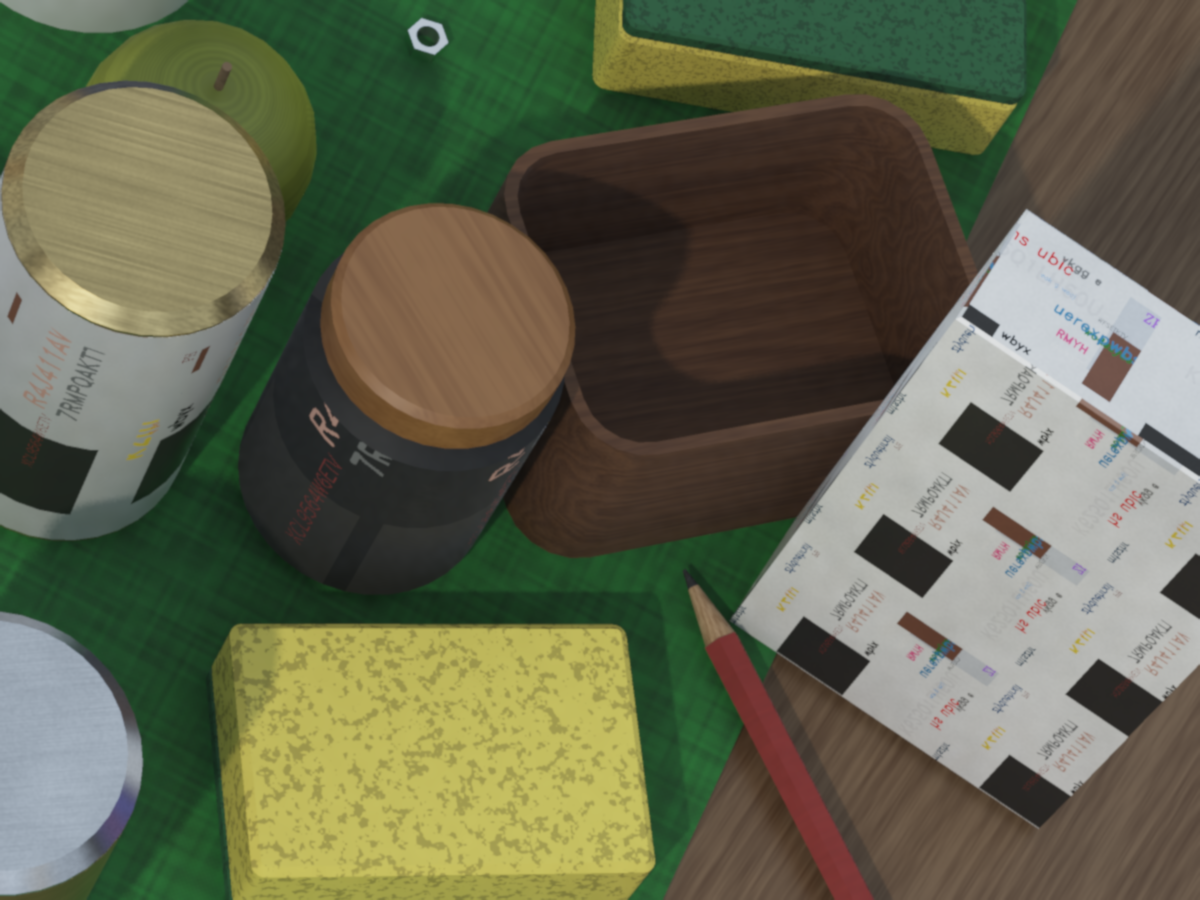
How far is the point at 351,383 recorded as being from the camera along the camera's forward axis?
1.175 m

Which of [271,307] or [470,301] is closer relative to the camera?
[470,301]

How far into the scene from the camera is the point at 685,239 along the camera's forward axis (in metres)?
1.323

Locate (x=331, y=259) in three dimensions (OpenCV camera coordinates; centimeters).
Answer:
(-6.9, -4.9, 129.4)

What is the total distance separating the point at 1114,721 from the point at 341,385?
0.681 ft

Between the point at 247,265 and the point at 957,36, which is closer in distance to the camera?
the point at 247,265

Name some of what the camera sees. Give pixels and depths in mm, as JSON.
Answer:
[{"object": "sponge", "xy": [428, 763], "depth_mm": 1205}, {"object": "bin", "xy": [726, 311], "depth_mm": 1316}]

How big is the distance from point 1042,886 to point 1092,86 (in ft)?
0.788

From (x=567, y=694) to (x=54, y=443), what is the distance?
14.1 cm

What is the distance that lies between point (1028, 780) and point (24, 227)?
0.302 meters

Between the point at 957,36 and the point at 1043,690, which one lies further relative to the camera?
the point at 957,36

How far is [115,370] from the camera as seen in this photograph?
1151mm

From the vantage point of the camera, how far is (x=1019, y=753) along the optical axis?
1.256 m

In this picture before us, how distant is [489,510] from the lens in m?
1.230

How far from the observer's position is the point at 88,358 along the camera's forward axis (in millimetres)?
1148

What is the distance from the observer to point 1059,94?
1383mm

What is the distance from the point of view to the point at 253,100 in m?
1.243

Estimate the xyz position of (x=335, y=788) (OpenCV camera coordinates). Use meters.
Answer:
(-0.063, 0.081, 1.196)
